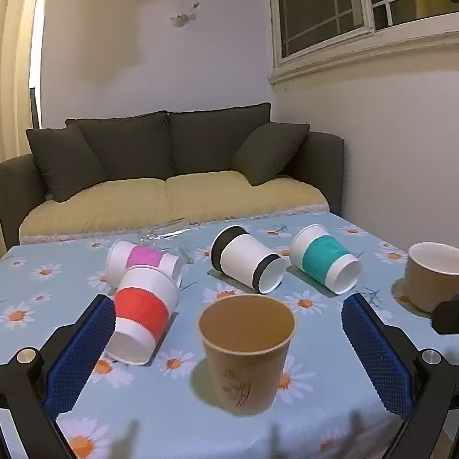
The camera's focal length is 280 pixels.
In a depth visualization where nearer surfaces are drawn brighter, which would appear darker, the teal-banded cup at (316, 252) or the beige ceramic cup at (245, 332)?

the teal-banded cup

Starting a slow downward pan at the top of the picture, which would a viewer see before the other: the teal-banded cup at (316, 252) or the beige ceramic cup at (245, 332)?

the teal-banded cup

Suppose the beige mug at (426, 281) slid a tiny bit left within the picture. Would its on-screen distance from the beige ceramic cup at (245, 332) grow?

no

Calling sorted(objects, key=lambda o: o.y) on pixel coordinates with y pointing down, which is first, the beige ceramic cup at (245, 332) or the teal-banded cup at (316, 252)?

the teal-banded cup

If columns are counted from the image's left edge, is the teal-banded cup at (316, 252)'s column number minus the beige ceramic cup at (245, 332)'s positive or negative?

positive

If a scanner swept across the photo starting from its right edge, which would it reach first, the teal-banded cup at (316, 252) or the beige mug?

the beige mug

